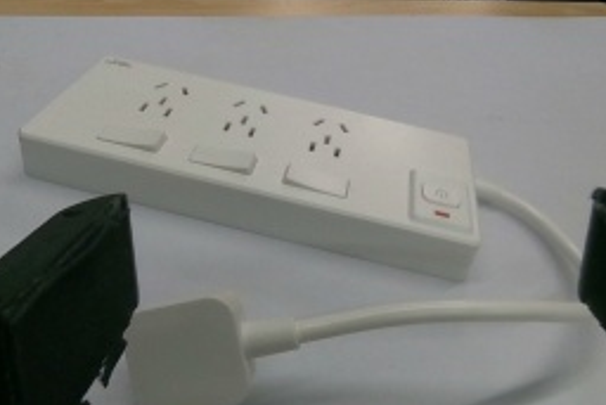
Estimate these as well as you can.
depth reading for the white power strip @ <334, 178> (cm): 24.0
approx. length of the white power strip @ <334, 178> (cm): 21.1
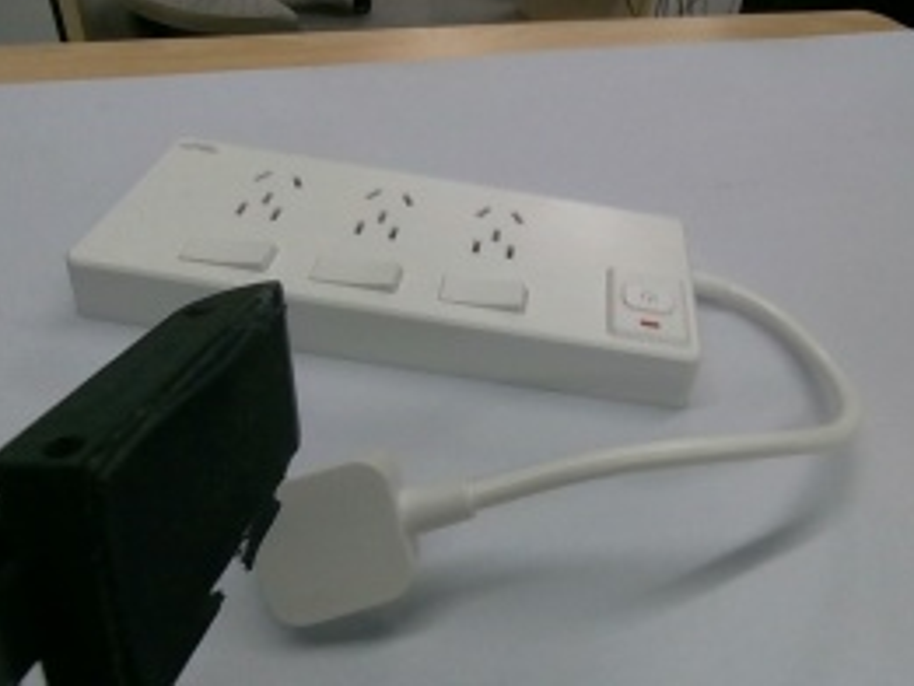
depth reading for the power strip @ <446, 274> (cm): 27.0
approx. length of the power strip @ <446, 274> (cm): 20.9
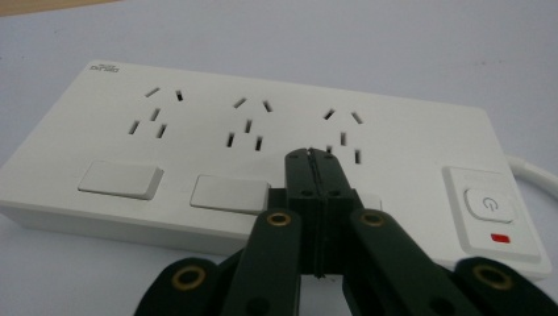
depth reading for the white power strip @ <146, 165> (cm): 11.7
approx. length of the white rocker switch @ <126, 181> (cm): 2.9
